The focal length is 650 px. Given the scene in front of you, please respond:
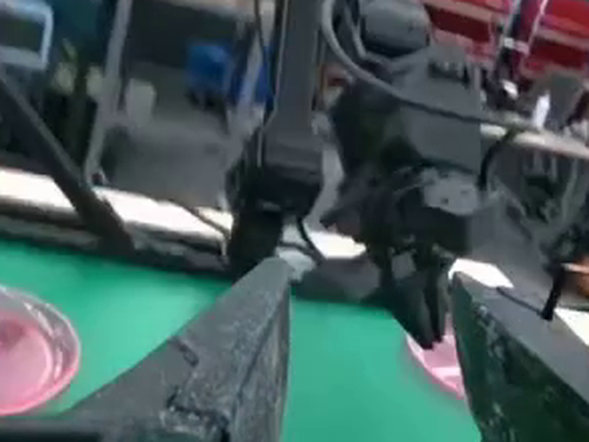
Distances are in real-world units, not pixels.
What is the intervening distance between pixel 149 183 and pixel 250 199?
245.7 cm

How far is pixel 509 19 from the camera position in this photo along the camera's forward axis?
3.99 meters

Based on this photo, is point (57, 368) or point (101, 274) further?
point (101, 274)

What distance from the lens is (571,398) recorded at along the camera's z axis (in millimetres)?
66

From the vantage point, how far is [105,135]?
271.7 cm

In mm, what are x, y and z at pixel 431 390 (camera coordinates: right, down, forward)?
(122, 151, 594)

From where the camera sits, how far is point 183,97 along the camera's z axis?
3.39 meters

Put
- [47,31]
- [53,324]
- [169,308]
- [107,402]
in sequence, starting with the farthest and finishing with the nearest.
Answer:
1. [47,31]
2. [169,308]
3. [53,324]
4. [107,402]

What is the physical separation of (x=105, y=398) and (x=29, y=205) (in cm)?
66.0

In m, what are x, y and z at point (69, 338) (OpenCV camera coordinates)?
(-0.170, 0.088, 0.499)

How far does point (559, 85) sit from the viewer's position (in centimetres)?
362.6

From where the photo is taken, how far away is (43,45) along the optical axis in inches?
90.04

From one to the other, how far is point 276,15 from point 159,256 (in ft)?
0.86

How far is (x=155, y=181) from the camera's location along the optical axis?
3.07 metres

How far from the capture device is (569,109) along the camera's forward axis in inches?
138.67

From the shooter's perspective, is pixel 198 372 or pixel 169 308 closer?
pixel 198 372

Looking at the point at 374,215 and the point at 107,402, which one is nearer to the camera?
the point at 107,402

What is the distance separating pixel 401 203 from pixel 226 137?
2.65 meters

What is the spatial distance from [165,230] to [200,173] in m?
2.68

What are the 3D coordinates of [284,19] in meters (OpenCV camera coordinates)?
(-0.010, -0.195, 0.613)

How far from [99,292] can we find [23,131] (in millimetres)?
157

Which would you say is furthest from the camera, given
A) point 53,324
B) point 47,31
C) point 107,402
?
point 47,31

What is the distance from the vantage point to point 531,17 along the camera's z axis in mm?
4018
